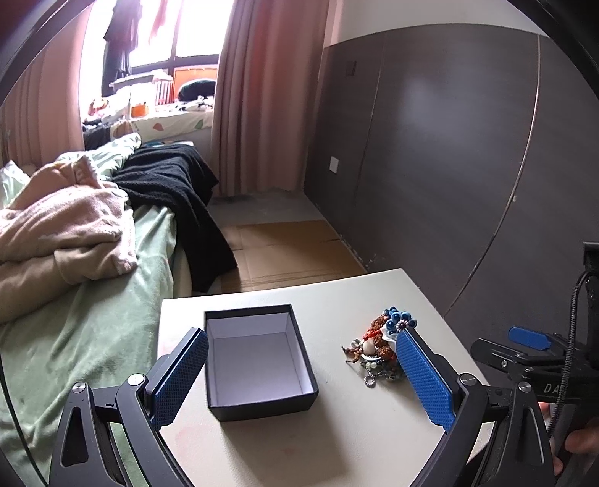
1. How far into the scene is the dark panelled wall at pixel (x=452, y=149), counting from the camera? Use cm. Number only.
59.8
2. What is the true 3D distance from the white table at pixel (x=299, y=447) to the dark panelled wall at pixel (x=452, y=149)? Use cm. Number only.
82.9
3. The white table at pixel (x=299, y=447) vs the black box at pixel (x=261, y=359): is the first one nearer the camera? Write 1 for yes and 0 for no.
1
